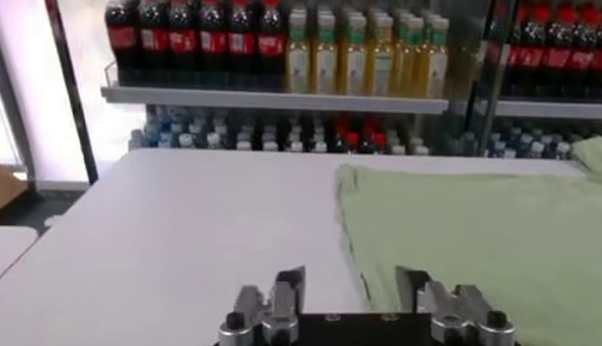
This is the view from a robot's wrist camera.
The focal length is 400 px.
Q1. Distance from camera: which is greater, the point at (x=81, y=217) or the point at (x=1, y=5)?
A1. The point at (x=1, y=5)

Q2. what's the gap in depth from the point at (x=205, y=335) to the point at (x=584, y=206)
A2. Roughly 6.2in

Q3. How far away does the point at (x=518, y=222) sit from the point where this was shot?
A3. Roughly 15.7in

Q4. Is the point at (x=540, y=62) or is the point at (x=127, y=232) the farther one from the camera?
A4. The point at (x=540, y=62)

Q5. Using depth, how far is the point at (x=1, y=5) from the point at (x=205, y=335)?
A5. Roughly 68.8in

